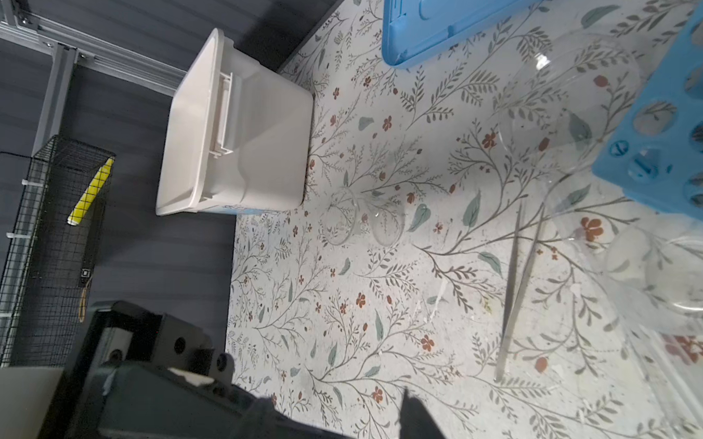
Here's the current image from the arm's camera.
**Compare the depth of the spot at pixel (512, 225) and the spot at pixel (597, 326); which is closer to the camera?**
the spot at pixel (597, 326)

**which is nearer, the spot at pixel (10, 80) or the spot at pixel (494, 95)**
the spot at pixel (494, 95)

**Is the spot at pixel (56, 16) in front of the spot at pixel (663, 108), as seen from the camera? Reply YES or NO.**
NO

